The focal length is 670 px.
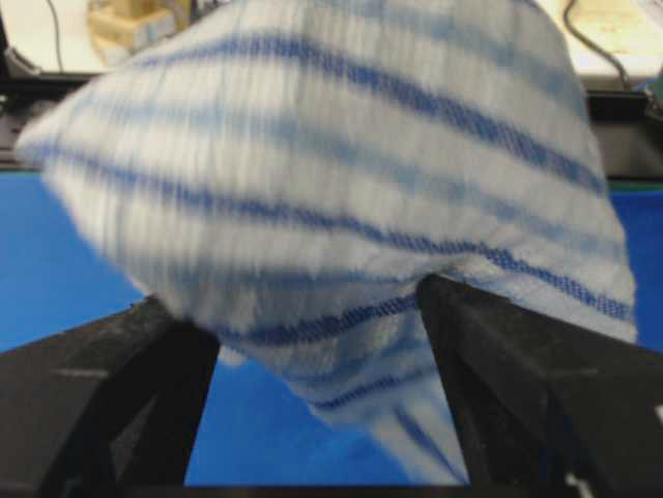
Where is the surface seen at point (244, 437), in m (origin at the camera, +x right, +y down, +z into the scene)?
(-0.049, 0.106, 0.403)

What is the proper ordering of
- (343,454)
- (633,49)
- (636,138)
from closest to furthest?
(343,454) → (636,138) → (633,49)

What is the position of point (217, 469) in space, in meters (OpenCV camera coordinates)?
(-0.064, 0.120, 0.387)

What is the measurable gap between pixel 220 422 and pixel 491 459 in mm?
309

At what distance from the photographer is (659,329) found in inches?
18.81

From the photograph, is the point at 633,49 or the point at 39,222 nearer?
the point at 39,222

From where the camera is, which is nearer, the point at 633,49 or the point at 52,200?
the point at 52,200

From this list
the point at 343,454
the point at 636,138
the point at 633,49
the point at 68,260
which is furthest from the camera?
the point at 633,49

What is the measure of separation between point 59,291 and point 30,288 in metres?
0.022

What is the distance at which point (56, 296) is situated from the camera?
1.593 ft

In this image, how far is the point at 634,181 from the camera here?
0.600 meters

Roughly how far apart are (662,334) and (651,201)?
0.156 meters

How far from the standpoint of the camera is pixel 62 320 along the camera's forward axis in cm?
46.8

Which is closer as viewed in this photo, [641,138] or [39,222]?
[39,222]

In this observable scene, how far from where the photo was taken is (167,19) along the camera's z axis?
2.665 meters

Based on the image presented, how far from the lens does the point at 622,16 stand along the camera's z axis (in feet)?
3.305

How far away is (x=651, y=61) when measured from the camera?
89.7cm

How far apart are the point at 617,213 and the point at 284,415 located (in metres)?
0.341

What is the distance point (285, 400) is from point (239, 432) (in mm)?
35

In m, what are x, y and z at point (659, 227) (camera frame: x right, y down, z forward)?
(0.275, -0.027, 0.558)

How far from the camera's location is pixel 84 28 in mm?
2465

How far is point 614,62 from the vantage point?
88.3cm

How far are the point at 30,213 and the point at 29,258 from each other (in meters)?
0.059
